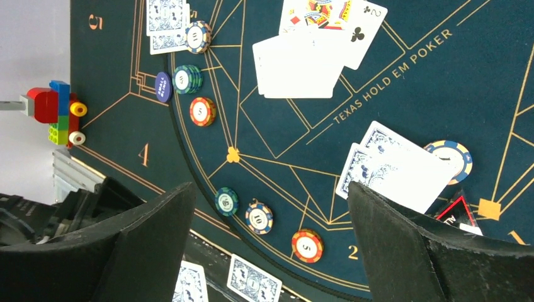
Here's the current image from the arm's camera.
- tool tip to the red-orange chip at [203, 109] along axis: 23 centimeters
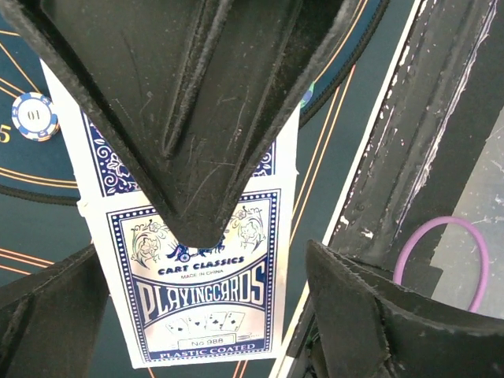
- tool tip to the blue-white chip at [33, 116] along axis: 17 centimeters
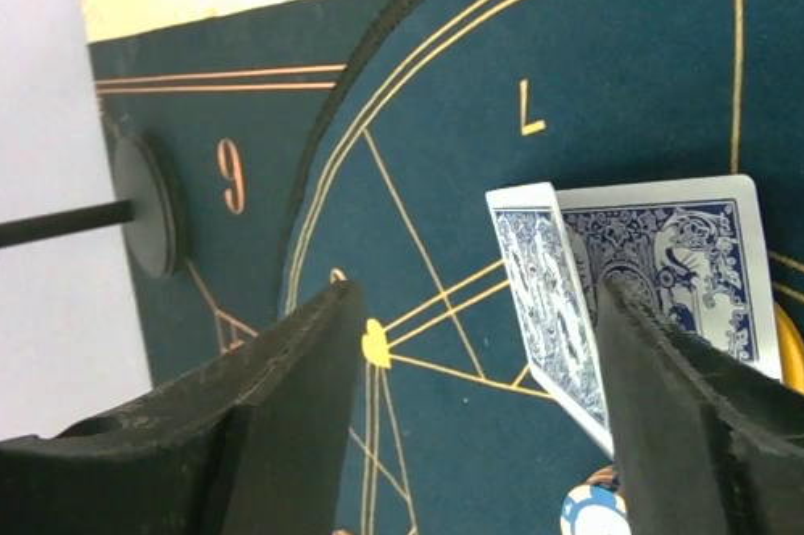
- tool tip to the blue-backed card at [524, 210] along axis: 6 centimeters
